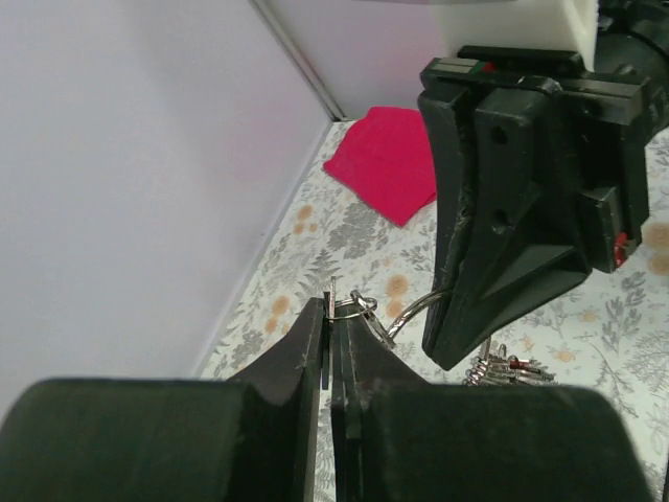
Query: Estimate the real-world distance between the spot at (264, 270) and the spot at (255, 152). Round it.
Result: Approx. 0.25 m
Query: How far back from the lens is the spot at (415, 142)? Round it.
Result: Approx. 0.78 m
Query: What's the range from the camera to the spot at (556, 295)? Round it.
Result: Approx. 0.18 m
